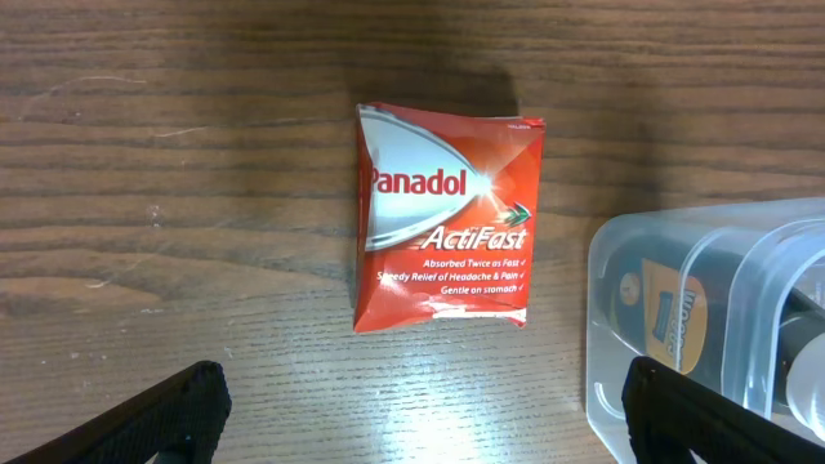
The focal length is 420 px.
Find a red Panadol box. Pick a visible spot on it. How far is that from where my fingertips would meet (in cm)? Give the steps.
Where the fingertips would meet: pixel (410, 381), depth ≈ 9.5 cm
Red Panadol box: pixel (444, 221), depth ≈ 15.0 cm
Ahead = object depth - fingertip depth = 15.0 - 9.5 = 5.5 cm
Right of the fingertips ≈ 1.1 cm
Down from the fingertips ≈ -3.8 cm
Distance = √(ahead² + right² + down²) = √(5.5² + 1.1² + (-3.8)²) = 6.8 cm
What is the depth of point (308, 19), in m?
0.169
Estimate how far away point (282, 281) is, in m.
0.183
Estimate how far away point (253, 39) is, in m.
0.168
